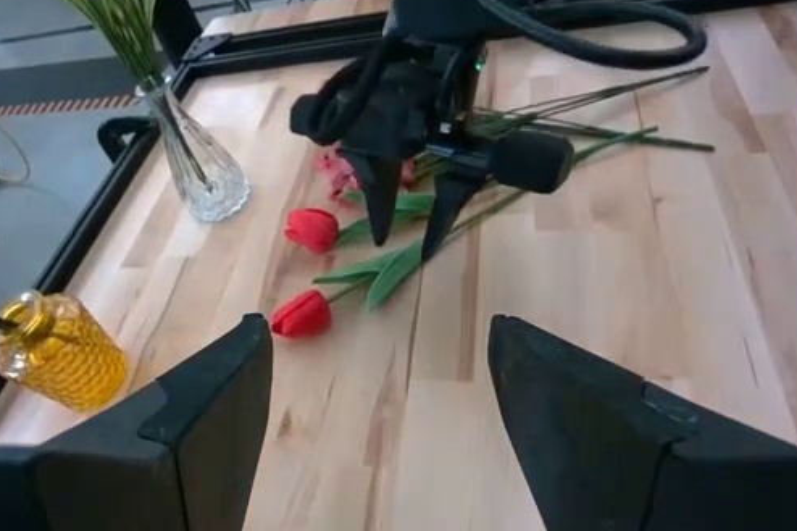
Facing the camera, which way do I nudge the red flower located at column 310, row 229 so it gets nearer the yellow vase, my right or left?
right

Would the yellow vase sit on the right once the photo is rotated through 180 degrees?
yes

